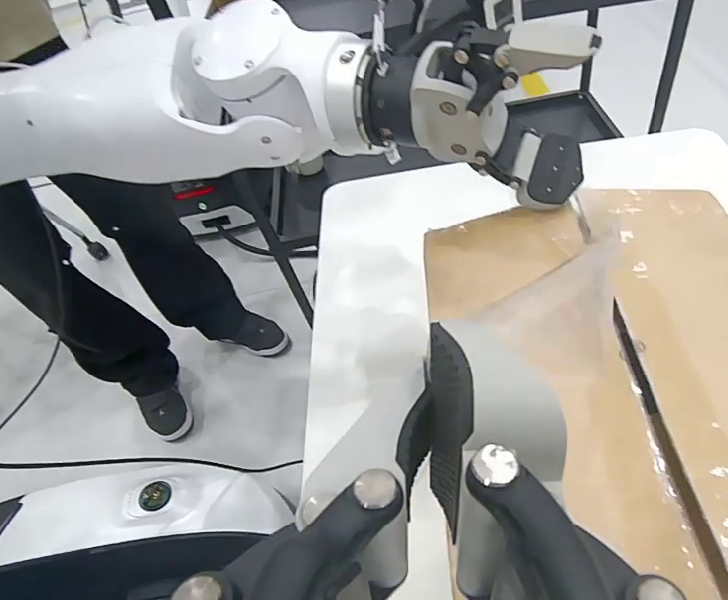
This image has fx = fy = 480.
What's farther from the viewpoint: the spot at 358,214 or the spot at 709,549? spot at 358,214
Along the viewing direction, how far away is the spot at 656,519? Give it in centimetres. 21.9
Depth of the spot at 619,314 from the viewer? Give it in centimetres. 29.7
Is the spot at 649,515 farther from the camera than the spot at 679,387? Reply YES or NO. NO
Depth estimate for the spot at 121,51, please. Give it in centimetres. 38.5
